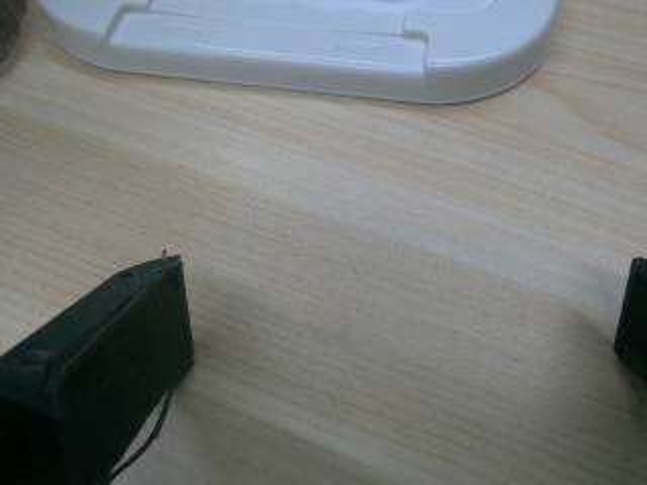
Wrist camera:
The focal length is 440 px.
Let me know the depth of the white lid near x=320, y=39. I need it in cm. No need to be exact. 13 centimeters.
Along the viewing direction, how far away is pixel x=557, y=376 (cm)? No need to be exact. 9 centimeters.
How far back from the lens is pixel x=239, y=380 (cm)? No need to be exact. 10 centimeters.
